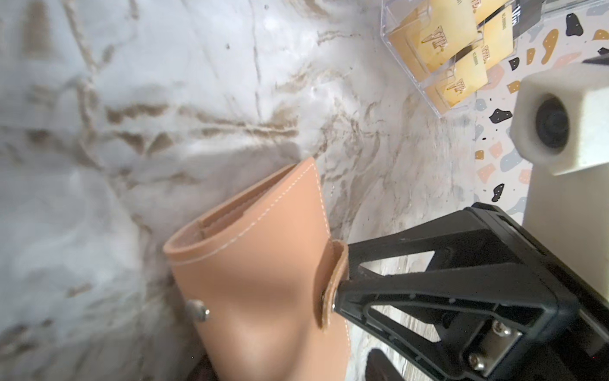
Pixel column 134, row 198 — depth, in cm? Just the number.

7.6

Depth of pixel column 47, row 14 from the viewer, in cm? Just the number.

6.2

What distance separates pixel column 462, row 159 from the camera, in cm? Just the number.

52.8

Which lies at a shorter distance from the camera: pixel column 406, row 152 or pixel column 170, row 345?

pixel column 170, row 345

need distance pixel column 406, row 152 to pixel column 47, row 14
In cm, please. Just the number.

25.2

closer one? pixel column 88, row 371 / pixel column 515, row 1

pixel column 88, row 371

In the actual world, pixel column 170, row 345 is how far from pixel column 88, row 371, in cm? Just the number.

2.1

